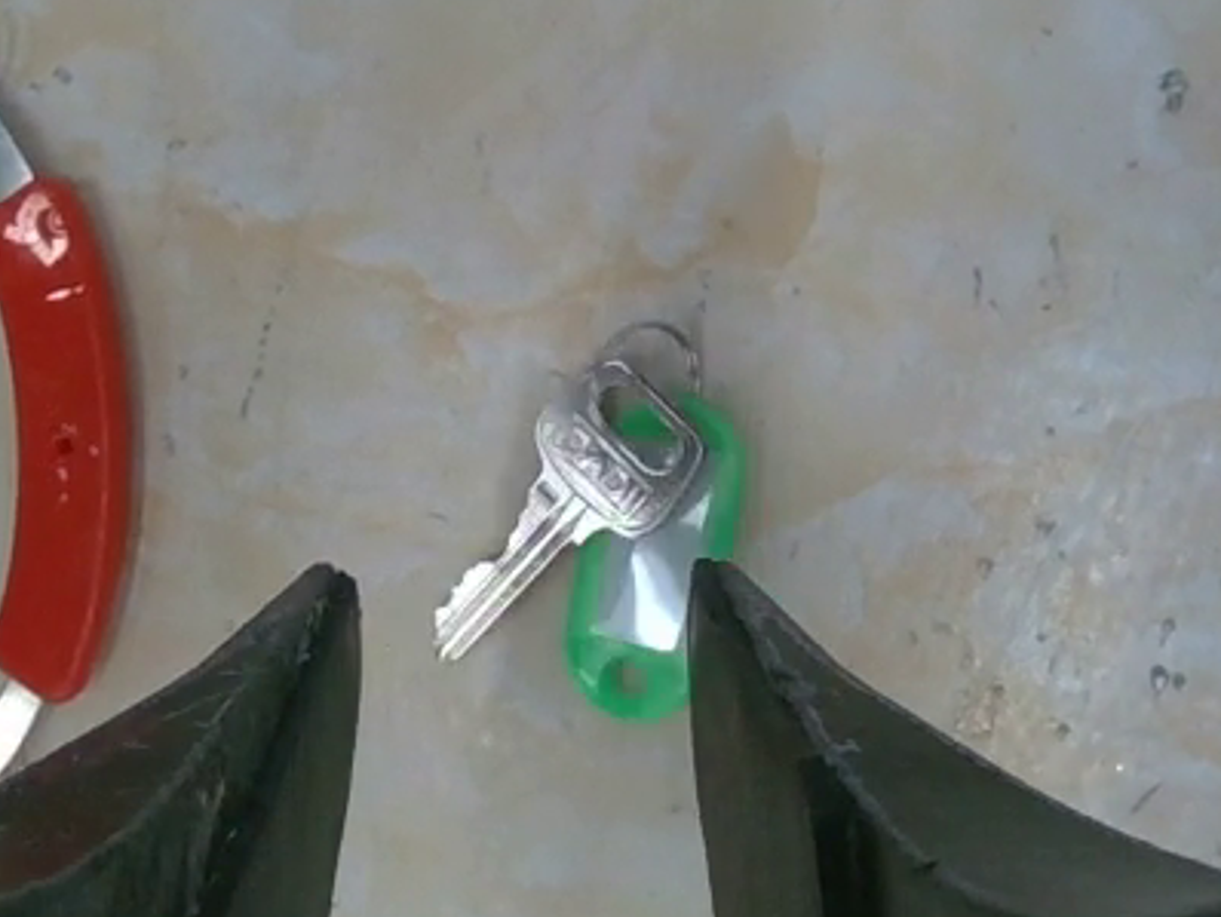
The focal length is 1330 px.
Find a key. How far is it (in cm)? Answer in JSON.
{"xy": [612, 489], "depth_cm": 20.0}
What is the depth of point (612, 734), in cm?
20.3
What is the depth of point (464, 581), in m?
0.205
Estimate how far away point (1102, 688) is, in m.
0.191
